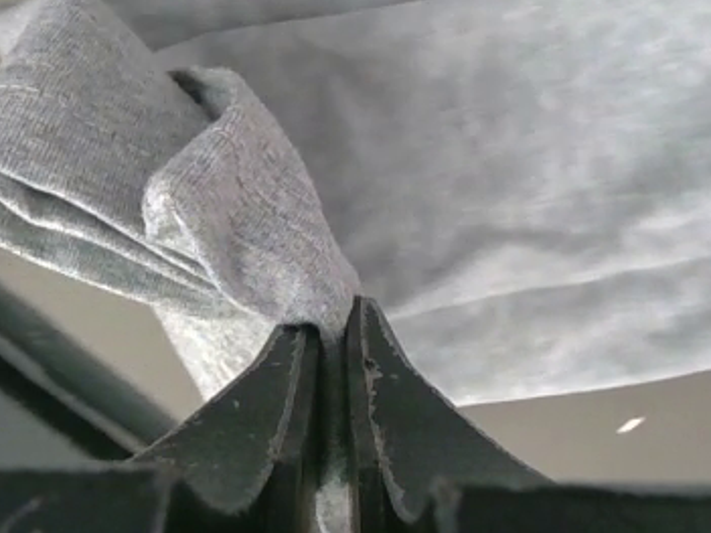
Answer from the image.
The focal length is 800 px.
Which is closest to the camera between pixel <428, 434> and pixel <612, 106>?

Pixel <428, 434>.

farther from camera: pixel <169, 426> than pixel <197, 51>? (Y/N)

Y.

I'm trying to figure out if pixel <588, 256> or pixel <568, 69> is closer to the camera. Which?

Pixel <568, 69>.

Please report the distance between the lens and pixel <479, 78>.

207 millimetres.

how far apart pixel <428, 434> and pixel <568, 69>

143 millimetres.

